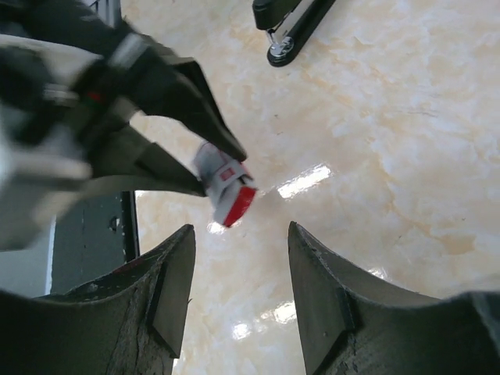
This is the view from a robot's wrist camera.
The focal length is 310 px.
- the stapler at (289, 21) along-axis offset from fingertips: 27.2cm.
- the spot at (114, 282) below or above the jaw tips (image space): Below.
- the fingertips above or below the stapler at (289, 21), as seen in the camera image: Below.
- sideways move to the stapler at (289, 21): 4.8cm to the right.
